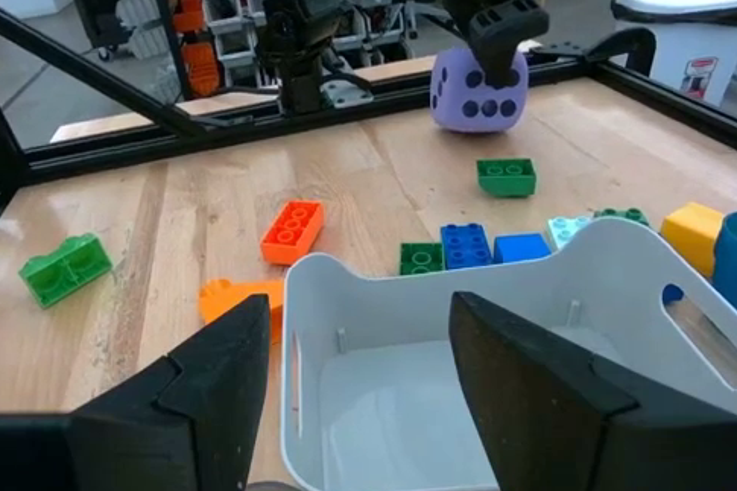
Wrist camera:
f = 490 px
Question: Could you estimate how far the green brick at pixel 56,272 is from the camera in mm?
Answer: Around 394mm.

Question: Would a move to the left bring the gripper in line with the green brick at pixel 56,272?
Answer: Yes.

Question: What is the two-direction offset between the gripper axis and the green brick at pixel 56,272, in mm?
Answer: 216mm left, 117mm down.

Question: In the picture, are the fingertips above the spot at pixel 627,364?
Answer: Yes.

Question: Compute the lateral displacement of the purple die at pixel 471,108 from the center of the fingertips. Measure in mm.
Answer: 146mm right.

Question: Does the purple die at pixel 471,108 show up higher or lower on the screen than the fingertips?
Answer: Higher.

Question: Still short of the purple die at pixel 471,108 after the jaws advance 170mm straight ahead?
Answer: Yes.

